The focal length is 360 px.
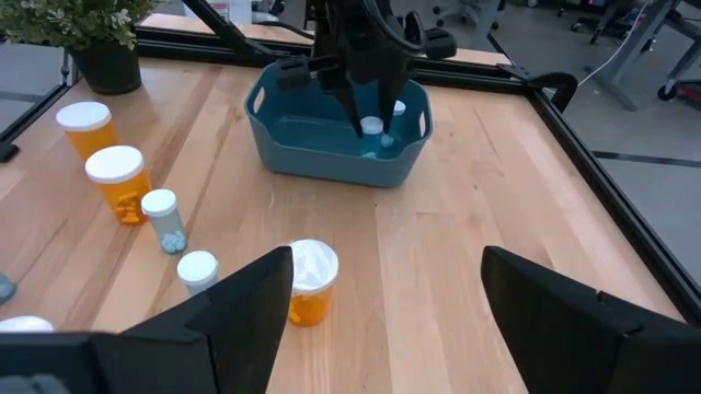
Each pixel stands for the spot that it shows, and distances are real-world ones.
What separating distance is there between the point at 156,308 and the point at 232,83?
377 millimetres

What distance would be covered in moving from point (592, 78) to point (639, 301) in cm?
324.6

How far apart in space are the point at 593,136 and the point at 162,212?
8.610 feet

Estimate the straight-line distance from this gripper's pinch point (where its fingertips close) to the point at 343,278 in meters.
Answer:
0.229

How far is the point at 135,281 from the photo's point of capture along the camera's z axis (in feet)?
0.995

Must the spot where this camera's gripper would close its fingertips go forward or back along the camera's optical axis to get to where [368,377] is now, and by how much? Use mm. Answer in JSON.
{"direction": "forward", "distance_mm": 162}

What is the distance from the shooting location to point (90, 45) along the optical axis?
1.362ft

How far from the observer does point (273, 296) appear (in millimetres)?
86

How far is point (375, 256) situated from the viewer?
35.2 cm

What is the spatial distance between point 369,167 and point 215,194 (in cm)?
17.1

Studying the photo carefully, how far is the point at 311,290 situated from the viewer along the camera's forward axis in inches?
9.72

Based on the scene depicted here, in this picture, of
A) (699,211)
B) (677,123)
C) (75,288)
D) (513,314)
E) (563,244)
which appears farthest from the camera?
(677,123)

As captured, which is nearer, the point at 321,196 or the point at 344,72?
the point at 344,72

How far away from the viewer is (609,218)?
43.3 centimetres

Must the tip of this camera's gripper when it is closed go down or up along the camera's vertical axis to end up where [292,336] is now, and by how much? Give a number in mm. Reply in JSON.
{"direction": "down", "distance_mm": 94}

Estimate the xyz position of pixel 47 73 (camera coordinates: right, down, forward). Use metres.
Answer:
(-1.688, -0.691, 1.939)

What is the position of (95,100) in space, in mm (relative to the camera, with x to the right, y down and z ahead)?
(-350, -134, 478)

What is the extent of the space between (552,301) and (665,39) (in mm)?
4665

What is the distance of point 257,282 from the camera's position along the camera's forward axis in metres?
0.078

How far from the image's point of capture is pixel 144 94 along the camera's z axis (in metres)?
0.502

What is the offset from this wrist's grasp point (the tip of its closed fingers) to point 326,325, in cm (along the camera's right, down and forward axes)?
(-3.2, 8.8, 18.7)

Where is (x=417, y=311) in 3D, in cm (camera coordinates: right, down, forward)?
(5.9, 10.1, 31.5)

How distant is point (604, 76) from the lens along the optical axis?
111.24 inches

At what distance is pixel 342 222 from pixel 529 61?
320.4 cm

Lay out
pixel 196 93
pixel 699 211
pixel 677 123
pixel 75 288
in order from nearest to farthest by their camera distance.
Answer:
1. pixel 75 288
2. pixel 196 93
3. pixel 699 211
4. pixel 677 123

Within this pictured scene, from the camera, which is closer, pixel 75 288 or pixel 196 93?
pixel 75 288

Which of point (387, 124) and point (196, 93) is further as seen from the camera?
point (196, 93)
